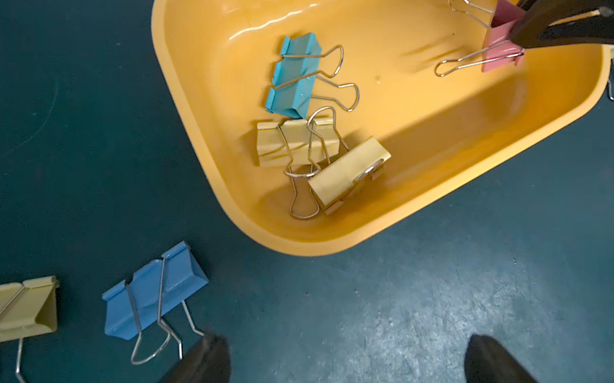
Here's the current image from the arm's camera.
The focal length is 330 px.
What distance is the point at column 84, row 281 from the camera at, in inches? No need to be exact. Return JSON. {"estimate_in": 9}
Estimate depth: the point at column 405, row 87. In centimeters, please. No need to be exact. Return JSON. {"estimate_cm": 23}
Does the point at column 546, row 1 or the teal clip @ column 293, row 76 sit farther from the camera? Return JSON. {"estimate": "teal clip @ column 293, row 76"}
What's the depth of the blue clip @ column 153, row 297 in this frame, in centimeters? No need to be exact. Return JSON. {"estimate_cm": 20}
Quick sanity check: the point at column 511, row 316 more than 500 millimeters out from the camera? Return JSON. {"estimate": false}
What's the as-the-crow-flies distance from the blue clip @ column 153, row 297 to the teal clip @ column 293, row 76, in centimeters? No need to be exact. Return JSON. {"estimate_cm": 15}
